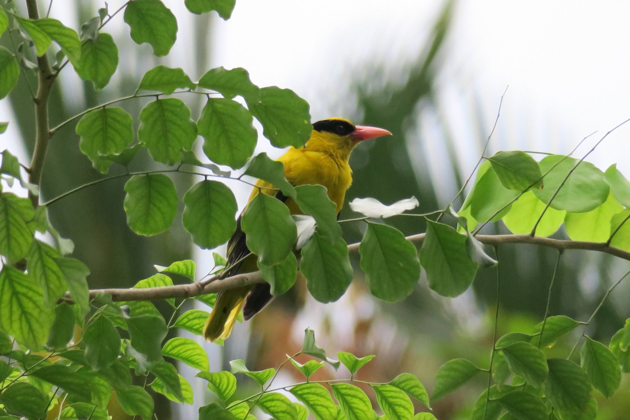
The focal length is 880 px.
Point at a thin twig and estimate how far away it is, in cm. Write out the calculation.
Location: (479, 158)
Edges: (439, 220), (508, 84)
Span in pixels = √((508 − 439)² + (220 − 84)²) = 153 px
Real span ≈ 13.1 cm
Depth = focal length × real span / span in pixels = 880 × 13.1 / 153 = 75.3 cm
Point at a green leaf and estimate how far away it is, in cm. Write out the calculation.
Location: (389, 262)
Edges: (375, 223), (401, 300)
Span in pixels = √((401 − 375)² + (300 − 223)²) = 81 px
Real span ≈ 6.5 cm
Depth = focal length × real span / span in pixels = 880 × 6.5 / 81 = 70.6 cm
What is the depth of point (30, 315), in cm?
66.8
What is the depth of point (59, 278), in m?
0.66
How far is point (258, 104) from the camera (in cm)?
70.3
